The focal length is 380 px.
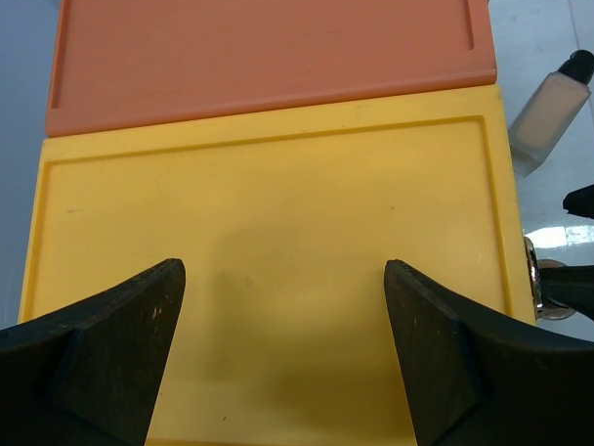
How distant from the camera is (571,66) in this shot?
0.913ft

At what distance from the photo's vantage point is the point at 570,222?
30.3 cm

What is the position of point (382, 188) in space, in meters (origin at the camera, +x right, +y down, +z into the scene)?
(0.037, -0.015, 0.167)

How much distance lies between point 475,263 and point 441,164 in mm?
44

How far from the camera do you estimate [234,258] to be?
17.5 cm

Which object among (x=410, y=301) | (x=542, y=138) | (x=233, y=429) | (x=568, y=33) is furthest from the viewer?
(x=568, y=33)

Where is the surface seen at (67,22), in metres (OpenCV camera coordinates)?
(-0.135, -0.118, 0.223)

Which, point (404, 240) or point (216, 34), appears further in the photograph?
point (216, 34)

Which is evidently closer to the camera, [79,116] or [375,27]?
[375,27]

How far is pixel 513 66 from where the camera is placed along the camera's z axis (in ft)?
1.279

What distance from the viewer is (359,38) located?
18.3cm

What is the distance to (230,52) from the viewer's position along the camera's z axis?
7.75 inches

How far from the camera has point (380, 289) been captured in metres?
0.158

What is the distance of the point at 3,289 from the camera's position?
0.326 meters

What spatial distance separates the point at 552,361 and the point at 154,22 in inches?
9.24

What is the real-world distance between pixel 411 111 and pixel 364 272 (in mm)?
74

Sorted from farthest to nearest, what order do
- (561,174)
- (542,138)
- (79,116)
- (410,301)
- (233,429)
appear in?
(561,174)
(542,138)
(79,116)
(233,429)
(410,301)

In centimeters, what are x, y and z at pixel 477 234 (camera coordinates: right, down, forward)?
(7.3, 0.5, 15.4)

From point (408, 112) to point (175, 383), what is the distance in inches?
6.25

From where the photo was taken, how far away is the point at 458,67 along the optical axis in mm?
168

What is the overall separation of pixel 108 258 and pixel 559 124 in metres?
0.301

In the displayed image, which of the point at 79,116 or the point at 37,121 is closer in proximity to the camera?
the point at 79,116

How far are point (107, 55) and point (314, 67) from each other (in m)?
0.119
